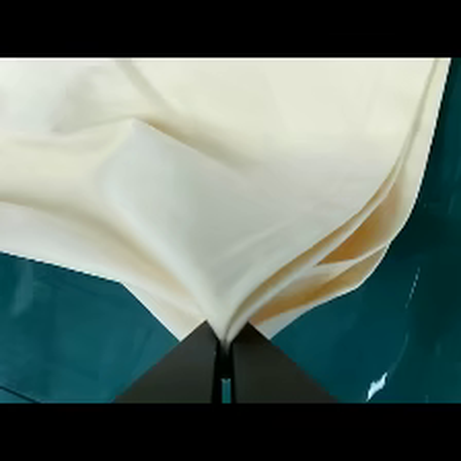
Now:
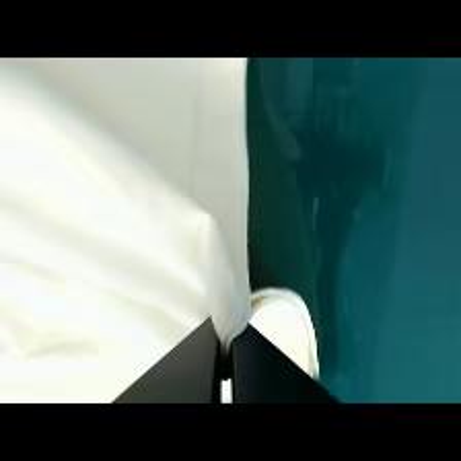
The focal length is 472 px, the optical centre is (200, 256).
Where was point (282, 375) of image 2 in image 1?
on the gripper
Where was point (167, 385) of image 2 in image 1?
on the gripper
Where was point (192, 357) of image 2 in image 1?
on the gripper
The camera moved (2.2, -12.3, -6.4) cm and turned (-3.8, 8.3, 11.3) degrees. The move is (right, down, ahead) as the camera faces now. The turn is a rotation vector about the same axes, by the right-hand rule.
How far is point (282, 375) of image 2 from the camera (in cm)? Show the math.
In image 1: it moves with the camera, so can't triangulate
Estimated depth ≈ 12.1 cm
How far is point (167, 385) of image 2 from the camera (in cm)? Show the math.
In image 1: it moves with the camera, so can't triangulate
Estimated depth ≈ 11.1 cm
